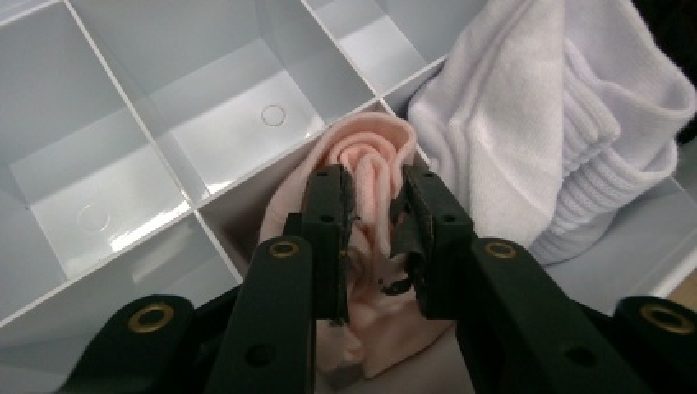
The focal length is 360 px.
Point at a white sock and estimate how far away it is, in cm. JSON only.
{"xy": [535, 123], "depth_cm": 9.2}
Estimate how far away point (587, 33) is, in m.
0.101
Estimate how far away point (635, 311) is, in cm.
6.0
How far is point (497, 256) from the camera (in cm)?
7.0
